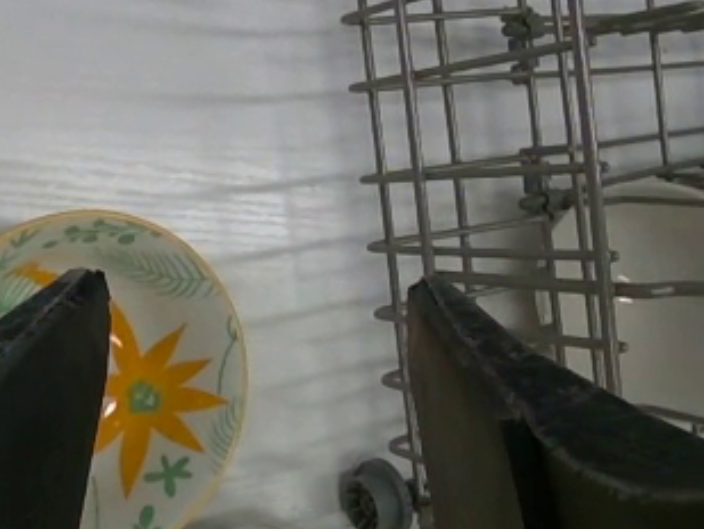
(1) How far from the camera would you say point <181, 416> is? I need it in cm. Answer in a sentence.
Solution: The camera is separated from point <181, 416> by 33.6 cm.
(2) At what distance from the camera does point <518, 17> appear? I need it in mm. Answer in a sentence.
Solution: The estimated depth of point <518, 17> from the camera is 465 mm.
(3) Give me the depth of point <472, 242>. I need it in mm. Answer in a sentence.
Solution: In this image, the depth of point <472, 242> is roughly 461 mm.
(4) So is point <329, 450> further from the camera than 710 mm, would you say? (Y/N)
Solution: N
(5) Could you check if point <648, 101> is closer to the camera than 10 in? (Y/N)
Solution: N
